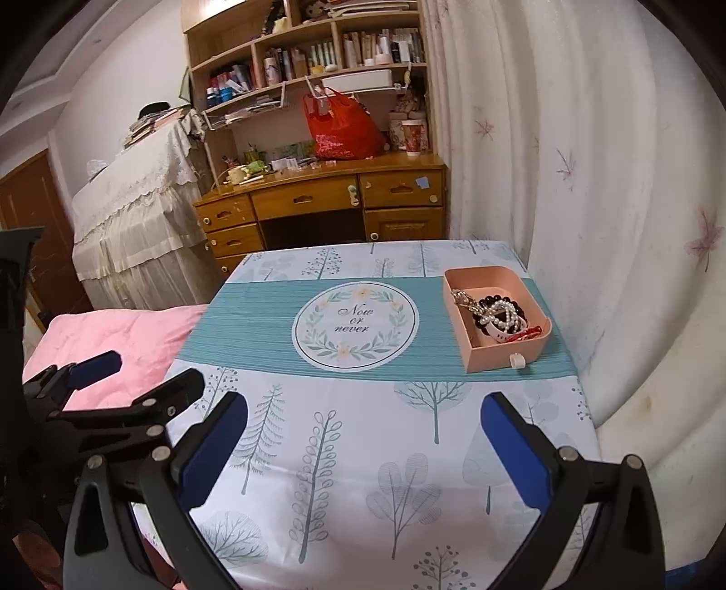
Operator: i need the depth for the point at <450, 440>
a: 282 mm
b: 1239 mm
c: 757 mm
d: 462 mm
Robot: a
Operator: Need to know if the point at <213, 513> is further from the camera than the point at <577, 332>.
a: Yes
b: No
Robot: b
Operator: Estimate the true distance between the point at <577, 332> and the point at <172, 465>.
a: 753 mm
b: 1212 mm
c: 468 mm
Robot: c
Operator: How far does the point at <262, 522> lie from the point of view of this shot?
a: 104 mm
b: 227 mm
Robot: b
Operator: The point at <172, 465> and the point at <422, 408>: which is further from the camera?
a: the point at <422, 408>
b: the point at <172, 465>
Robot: a
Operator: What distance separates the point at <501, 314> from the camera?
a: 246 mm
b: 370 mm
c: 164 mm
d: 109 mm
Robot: b
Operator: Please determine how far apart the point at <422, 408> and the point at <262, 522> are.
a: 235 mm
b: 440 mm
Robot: a
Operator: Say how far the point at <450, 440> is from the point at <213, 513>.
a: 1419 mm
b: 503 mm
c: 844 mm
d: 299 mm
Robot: d
